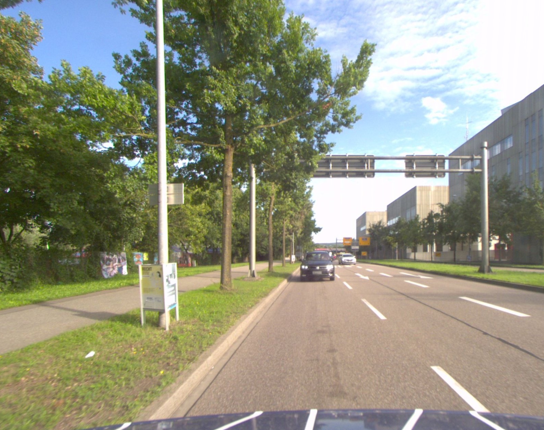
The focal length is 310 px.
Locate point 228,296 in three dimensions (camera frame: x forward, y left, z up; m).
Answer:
(10.03, 1.30, -2.63)

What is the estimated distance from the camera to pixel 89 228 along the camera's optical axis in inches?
607

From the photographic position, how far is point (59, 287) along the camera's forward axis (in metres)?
15.7

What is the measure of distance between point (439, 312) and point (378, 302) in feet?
7.24

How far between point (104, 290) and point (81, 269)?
26.8 ft

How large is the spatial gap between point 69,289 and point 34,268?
2245 mm

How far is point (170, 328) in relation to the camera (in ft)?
21.0

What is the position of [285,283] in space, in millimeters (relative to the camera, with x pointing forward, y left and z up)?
(15481, -814, -3492)

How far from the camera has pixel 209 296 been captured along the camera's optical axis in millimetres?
10548

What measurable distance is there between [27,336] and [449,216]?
2049 inches

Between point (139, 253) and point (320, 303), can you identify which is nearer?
point (320, 303)

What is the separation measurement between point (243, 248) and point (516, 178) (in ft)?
141

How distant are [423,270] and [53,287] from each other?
21.2m

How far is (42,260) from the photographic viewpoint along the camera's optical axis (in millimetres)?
16204

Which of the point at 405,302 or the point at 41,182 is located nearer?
the point at 405,302

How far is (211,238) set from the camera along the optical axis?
1565 inches

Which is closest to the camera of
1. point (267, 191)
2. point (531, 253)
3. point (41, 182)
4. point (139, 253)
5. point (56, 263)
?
point (41, 182)

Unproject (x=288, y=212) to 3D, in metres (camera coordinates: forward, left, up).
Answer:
(29.79, -1.88, 0.10)

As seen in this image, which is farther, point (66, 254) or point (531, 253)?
point (531, 253)

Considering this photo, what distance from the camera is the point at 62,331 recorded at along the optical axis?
6.66 meters

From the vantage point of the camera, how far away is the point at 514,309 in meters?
7.27

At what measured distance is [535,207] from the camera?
27.9 m

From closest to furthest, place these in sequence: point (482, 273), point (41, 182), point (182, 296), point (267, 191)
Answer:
point (182, 296), point (41, 182), point (482, 273), point (267, 191)
